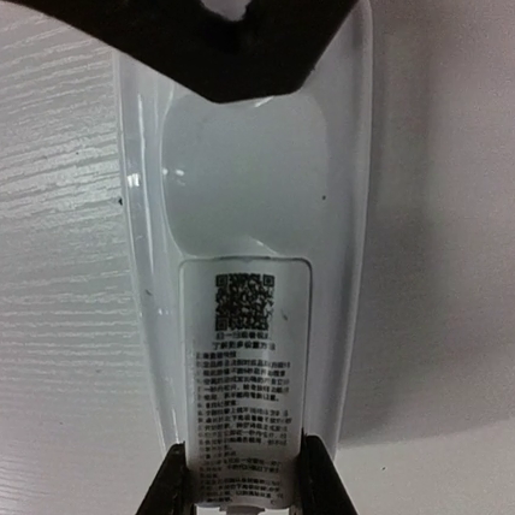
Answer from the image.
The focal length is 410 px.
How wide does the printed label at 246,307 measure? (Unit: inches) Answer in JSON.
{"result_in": 0.9}
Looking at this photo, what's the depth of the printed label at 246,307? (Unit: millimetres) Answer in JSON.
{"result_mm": 77}
